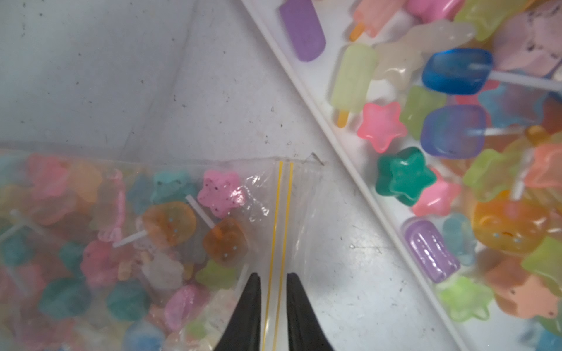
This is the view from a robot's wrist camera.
In the gripper's forward direction, the gap from the tips to the yellow zip strip at (x=276, y=217) measures 2.4 centimetres.
Relative to my fingers, the ziploc bag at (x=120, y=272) is on my left.
The white tray at (x=494, y=334) is positioned to the gripper's right.
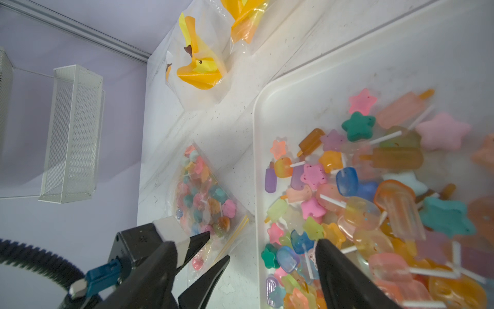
In the gripper's forward direction, the gap from the tips to the ziploc bag at (x=206, y=209) measures 15.0 centimetres.
Relative to my fingers, the white tray at (x=433, y=49) is on my right.
The ziploc bag at (x=206, y=209) is positioned to the gripper's left.
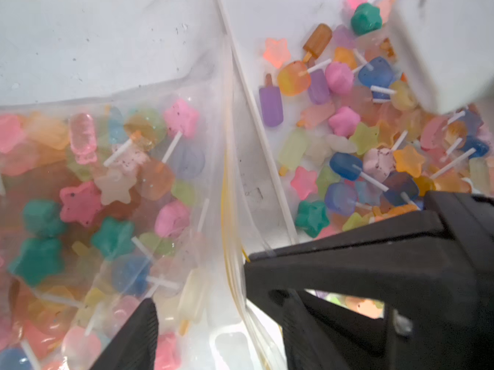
In the gripper's forward direction, the gap from the tips to the ziploc bag at (x=46, y=207) measures 4.7 centimetres.
Relative to my fingers, the ziploc bag at (x=46, y=207) is on my left.
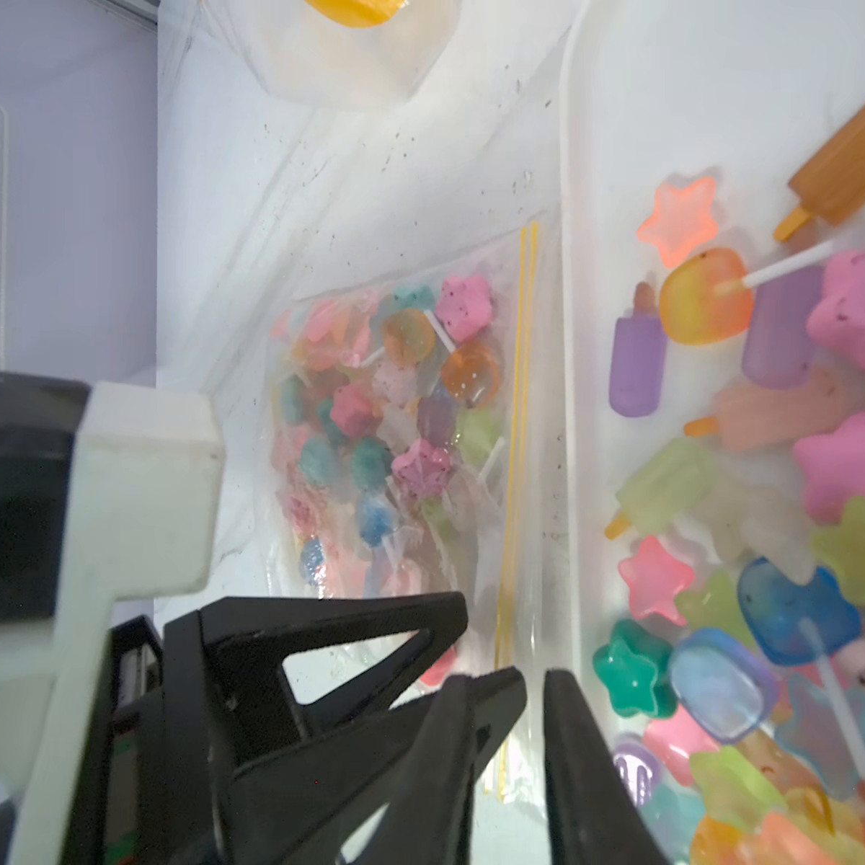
In the gripper's forward direction, the gap from the tips to the ziploc bag at (x=407, y=370) measures 13.5 centimetres.
Relative to my fingers, the ziploc bag at (x=407, y=370) is on my left.
